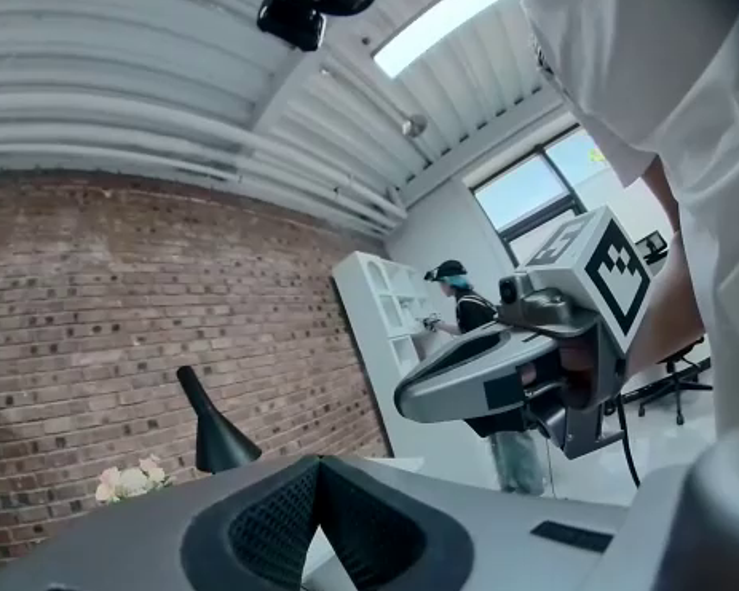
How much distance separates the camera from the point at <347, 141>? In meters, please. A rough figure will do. 2.14 m
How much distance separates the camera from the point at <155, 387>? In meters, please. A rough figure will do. 0.67 m
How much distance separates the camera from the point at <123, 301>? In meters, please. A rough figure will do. 0.71 m
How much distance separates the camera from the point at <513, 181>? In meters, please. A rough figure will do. 2.71 m
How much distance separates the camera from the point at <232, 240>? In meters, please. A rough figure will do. 1.36 m
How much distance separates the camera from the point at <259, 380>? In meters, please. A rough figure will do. 1.07 m
